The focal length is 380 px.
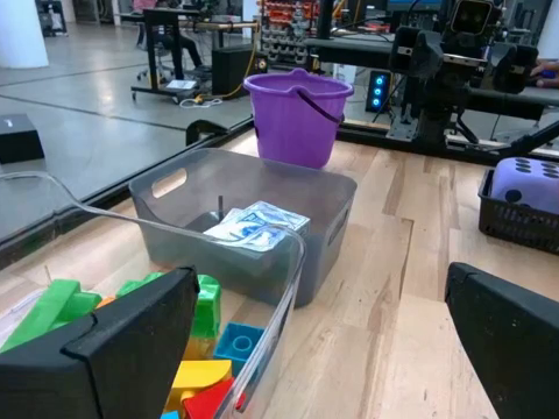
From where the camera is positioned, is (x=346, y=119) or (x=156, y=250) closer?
(x=156, y=250)

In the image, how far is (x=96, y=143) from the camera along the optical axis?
3.365 m

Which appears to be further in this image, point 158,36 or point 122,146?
point 158,36

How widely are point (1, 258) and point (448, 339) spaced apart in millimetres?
413

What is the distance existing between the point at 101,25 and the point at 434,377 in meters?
8.062

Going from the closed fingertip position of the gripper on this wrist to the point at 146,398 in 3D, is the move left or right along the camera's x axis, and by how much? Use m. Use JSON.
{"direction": "left", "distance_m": 0.041}

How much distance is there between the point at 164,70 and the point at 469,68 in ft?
17.552

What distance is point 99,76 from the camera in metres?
5.224

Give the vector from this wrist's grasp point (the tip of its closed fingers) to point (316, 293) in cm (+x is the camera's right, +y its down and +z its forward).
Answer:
(2.0, 5.7, 23.5)

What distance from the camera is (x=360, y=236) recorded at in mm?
441

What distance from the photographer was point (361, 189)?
56.7 cm

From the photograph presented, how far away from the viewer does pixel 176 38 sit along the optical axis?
487.2 cm

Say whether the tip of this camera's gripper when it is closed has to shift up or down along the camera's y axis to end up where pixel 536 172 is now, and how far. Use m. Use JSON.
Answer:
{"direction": "up", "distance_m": 0.064}

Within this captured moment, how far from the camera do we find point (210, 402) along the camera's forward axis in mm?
209

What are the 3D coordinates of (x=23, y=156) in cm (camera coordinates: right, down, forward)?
(-217.6, -45.1, 325.6)

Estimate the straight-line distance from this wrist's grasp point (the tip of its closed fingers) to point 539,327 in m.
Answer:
0.054

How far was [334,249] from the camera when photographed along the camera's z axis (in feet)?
1.219

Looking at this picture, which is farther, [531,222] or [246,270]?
[531,222]

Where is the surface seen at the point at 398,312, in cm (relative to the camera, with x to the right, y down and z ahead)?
(10.5, 9.1, 32.6)

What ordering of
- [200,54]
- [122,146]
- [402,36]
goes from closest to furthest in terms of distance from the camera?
[402,36] < [122,146] < [200,54]

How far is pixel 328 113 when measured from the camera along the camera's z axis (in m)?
0.538

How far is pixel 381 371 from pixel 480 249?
23.5 cm

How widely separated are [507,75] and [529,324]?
536mm

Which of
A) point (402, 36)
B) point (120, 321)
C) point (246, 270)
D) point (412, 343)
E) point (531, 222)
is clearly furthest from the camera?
point (402, 36)

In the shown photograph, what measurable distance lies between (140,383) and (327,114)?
1.629ft

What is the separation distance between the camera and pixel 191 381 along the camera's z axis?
0.214 m

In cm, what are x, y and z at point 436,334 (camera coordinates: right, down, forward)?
(12.9, 10.3, 30.5)
